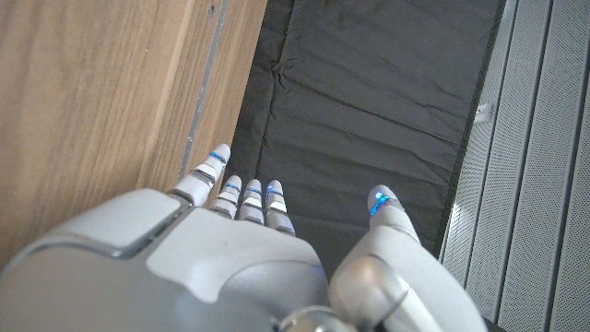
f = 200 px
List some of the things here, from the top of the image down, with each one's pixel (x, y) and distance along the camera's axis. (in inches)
1. black fabric sheet: [343, 100], 27.4 in
2. grey perforated metal panel: [501, 190], 48.1 in
3. grey perforated metal panel: [462, 225], 54.4 in

